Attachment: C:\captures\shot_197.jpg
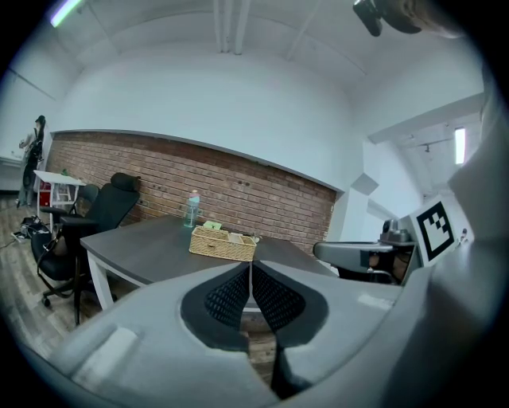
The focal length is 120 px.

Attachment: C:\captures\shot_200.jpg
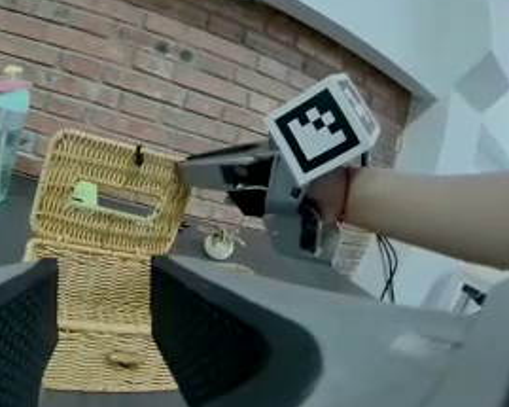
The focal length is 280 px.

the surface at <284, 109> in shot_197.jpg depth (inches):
40
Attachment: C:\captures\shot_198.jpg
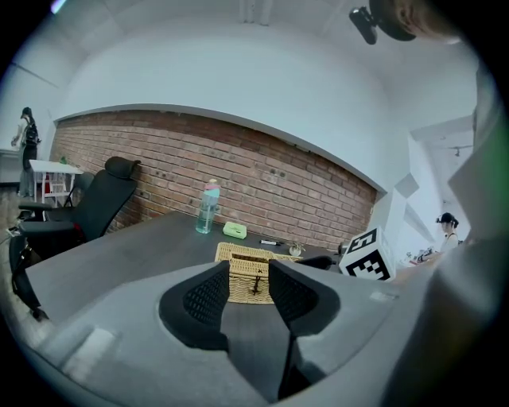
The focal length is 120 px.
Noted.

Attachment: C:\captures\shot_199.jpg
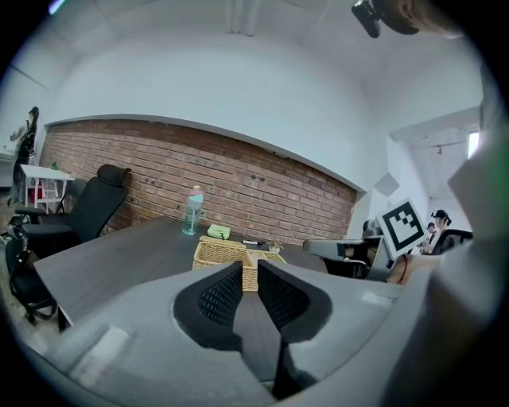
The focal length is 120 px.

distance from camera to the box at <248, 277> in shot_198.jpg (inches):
9
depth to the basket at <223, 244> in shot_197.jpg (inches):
21
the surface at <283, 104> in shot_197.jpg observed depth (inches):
40
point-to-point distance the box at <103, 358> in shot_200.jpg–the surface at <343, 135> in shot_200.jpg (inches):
11
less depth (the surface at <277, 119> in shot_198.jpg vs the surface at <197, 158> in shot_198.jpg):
surface at <277, 119> in shot_198.jpg
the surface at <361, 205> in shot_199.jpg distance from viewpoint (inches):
41
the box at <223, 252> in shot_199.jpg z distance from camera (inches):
17
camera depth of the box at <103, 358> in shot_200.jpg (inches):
9
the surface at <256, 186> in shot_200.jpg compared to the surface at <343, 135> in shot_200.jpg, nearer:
surface at <343, 135> in shot_200.jpg
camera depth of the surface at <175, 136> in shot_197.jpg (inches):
34
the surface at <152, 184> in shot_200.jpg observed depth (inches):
13
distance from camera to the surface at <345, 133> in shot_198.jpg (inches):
27
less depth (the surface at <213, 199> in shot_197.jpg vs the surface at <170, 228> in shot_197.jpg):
surface at <170, 228> in shot_197.jpg
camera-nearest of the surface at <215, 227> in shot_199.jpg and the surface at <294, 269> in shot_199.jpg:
surface at <294, 269> in shot_199.jpg
